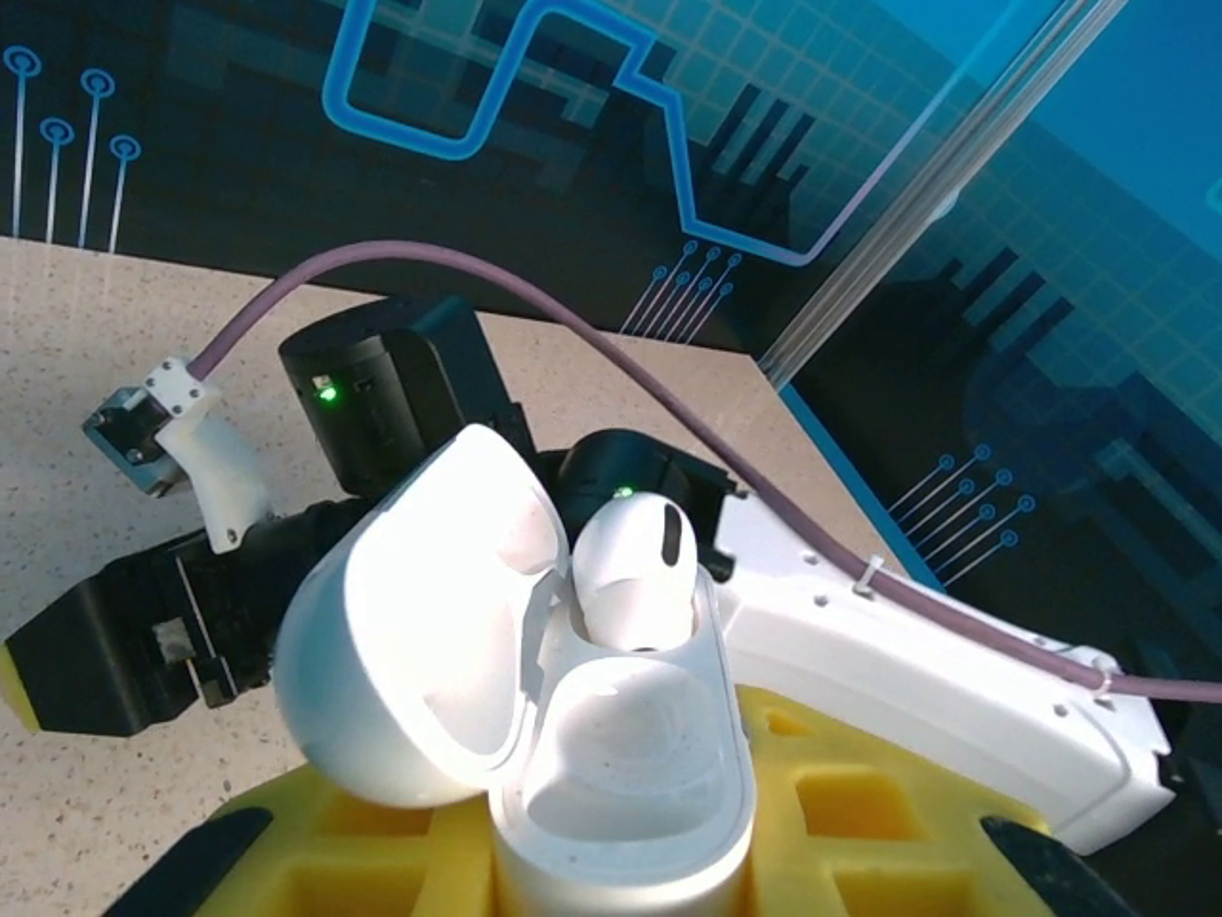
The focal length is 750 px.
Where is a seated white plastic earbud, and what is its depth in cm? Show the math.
Position in the image: (640, 558)
Endpoints: (573, 572), (697, 572)
Size in pixels = 697 - 573 = 124 px
True size ≈ 1.4 cm
Distance from the camera = focal length × true size / size in pixels = 750 × 1.4 / 124 = 8.5 cm
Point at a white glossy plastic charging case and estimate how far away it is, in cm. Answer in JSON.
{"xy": [621, 765], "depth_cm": 6.3}
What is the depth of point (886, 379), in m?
0.934
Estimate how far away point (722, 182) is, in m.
0.758
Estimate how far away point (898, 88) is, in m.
0.757
